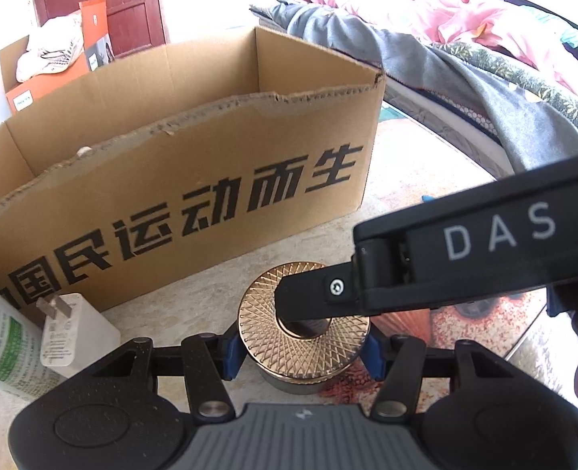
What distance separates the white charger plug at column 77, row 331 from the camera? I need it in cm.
Estimated at 12 centimeters.
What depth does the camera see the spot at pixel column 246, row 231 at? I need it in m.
I'd say 0.19 meters.
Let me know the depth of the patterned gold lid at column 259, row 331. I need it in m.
Approximately 0.12 meters.
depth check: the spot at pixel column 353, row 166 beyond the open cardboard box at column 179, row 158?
Yes
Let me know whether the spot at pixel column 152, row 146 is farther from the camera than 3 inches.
Yes
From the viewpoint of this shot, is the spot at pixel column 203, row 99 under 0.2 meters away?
No
